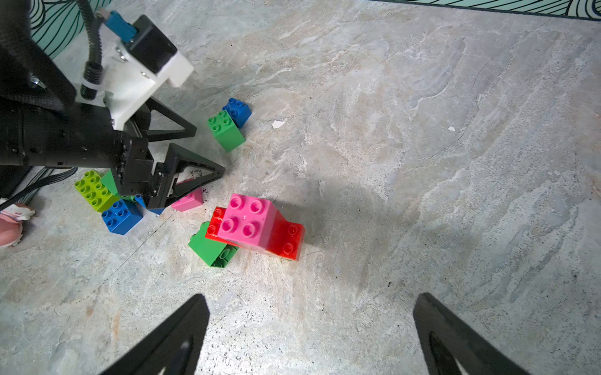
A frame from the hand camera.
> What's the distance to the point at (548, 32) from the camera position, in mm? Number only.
351
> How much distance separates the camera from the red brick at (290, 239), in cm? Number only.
20.1
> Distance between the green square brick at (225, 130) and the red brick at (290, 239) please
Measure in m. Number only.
0.178
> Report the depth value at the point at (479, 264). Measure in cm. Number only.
23.1
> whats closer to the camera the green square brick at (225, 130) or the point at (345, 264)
point at (345, 264)
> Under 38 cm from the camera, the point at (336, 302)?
yes
